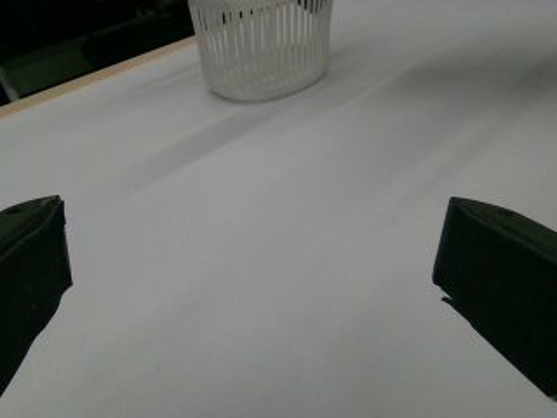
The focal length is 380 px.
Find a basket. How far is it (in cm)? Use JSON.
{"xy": [265, 46], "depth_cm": 31.3}
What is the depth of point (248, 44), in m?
0.314
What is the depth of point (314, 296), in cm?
18.4
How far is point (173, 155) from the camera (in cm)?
30.0
